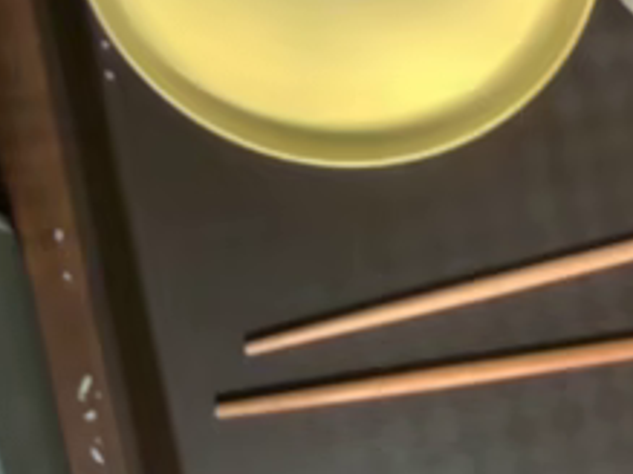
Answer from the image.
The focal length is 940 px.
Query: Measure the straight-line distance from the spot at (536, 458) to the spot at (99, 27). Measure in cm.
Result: ~21.6 cm.
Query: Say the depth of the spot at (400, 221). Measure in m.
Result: ~0.339 m.
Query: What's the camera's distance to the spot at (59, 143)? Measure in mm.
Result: ~338 mm.
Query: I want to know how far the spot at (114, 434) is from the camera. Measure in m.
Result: ~0.332 m.
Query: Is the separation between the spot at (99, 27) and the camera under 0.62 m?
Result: Yes.
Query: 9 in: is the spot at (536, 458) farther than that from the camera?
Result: Yes.
